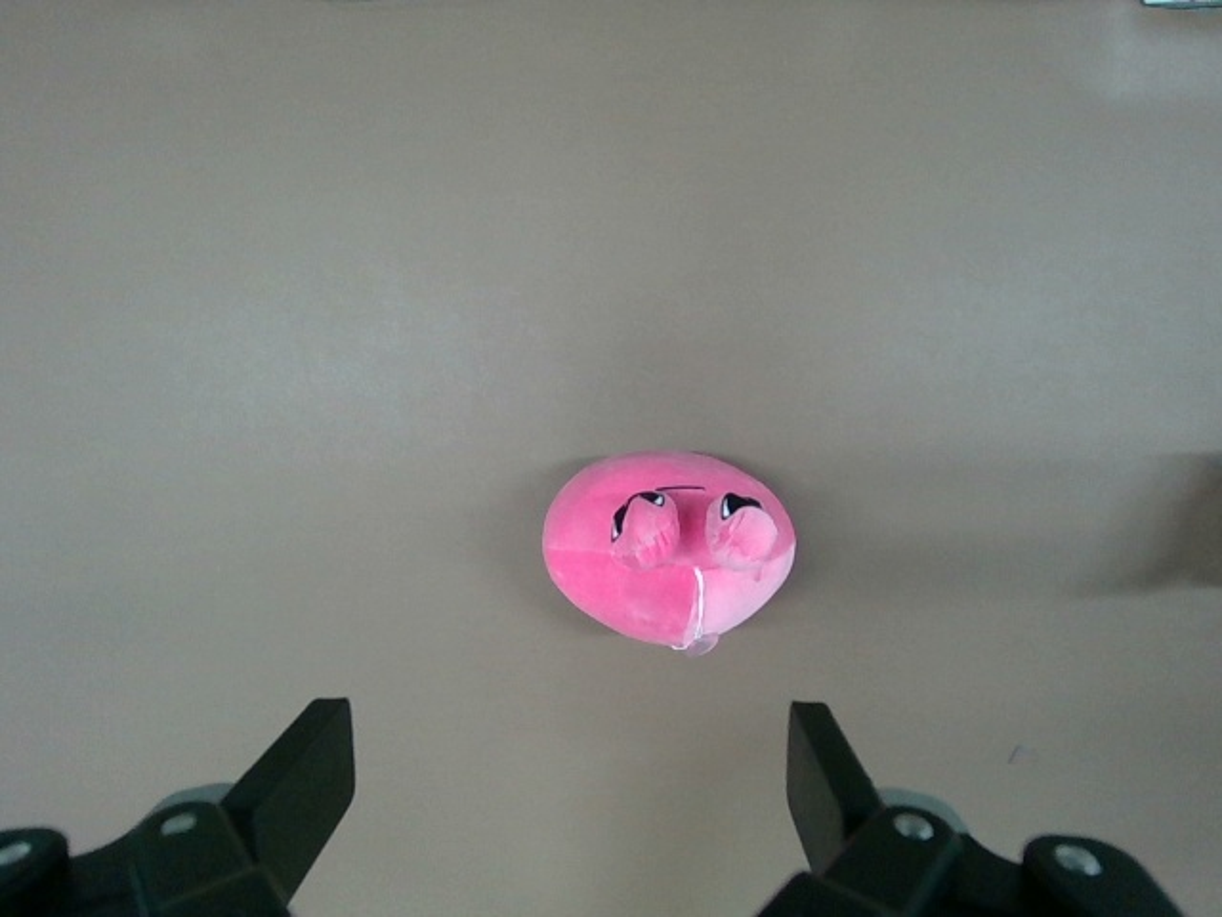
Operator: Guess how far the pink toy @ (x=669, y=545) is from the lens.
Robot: about 18.1 in
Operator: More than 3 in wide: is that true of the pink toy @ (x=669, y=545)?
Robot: yes
